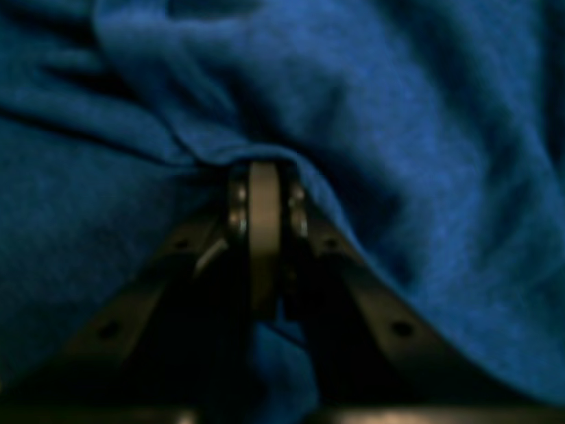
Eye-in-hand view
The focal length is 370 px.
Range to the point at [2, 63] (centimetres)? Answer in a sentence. The point at [2, 63] appears at a camera distance of 9.6 cm.
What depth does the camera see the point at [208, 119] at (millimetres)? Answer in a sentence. The point at [208, 119] has a depth from the camera of 107 mm.
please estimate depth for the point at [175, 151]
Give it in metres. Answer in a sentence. From where the picture was taken, the point at [175, 151] is about 0.104 m away.
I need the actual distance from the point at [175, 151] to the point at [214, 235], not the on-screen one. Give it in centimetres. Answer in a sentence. Measured point to point, the point at [175, 151] and the point at [214, 235] are 3.1 cm apart.
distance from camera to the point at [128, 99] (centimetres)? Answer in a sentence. Seen from the camera, the point at [128, 99] lies at a depth of 10.2 cm.
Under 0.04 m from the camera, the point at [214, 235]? nope
